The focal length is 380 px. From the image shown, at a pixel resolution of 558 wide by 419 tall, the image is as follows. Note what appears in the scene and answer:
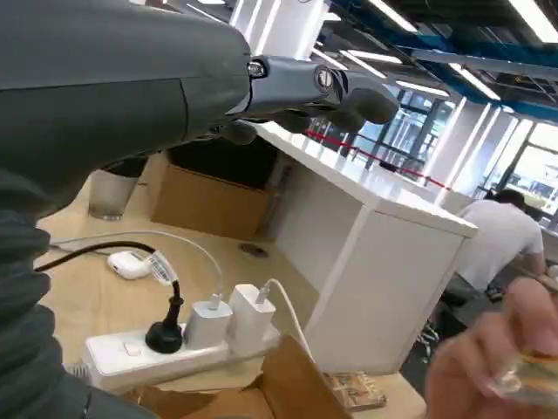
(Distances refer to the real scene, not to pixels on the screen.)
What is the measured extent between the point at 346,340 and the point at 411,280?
0.363 ft

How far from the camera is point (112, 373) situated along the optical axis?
339 mm

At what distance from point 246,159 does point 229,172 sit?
4.2 cm

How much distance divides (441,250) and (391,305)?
0.316ft

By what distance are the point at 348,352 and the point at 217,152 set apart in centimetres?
43.8

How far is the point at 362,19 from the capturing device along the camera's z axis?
175.19 inches

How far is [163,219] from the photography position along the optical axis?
755 mm

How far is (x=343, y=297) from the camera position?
16.98 inches

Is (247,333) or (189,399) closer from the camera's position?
(189,399)

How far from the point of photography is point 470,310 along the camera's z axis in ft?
6.373

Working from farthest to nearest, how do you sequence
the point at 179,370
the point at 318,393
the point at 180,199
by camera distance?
the point at 180,199 > the point at 179,370 > the point at 318,393

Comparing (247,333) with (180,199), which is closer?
(247,333)

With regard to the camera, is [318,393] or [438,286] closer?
[318,393]

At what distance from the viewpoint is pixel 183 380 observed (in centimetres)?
39.2

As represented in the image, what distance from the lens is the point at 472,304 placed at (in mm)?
1955

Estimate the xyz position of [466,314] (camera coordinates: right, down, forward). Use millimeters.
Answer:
(1007, 566, 1934)

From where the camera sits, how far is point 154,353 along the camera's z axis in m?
0.379

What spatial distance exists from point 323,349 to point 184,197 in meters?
0.429

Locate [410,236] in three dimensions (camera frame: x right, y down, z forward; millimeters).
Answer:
(157, 33, 435)

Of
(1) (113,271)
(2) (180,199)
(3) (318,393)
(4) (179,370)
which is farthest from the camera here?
(2) (180,199)

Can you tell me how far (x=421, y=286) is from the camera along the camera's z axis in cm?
47.6

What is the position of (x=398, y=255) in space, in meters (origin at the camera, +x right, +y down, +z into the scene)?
(0.145, 0.055, 0.441)

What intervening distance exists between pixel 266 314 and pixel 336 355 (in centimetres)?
12.1
